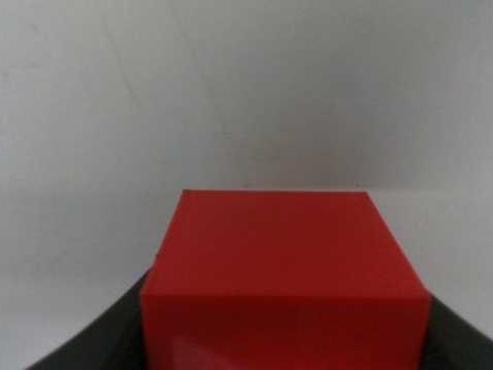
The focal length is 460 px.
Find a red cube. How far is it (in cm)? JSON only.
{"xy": [286, 278], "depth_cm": 9.1}
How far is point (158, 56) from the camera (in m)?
0.158
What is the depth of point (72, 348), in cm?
7.9
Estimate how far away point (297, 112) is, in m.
0.160
